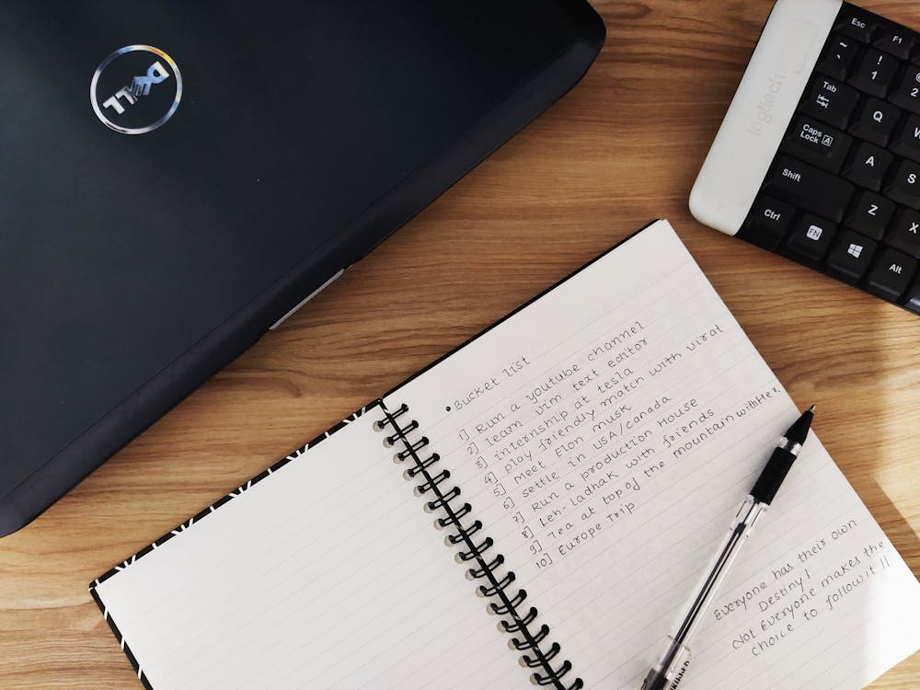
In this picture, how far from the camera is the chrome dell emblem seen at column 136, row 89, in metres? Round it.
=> 0.42 metres
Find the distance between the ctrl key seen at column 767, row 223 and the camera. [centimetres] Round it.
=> 45 centimetres
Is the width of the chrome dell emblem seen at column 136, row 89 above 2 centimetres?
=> Yes
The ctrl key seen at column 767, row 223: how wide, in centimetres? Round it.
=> 2 centimetres
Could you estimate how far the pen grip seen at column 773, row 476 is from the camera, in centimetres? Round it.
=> 42 centimetres
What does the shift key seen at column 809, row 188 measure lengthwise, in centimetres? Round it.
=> 4 centimetres
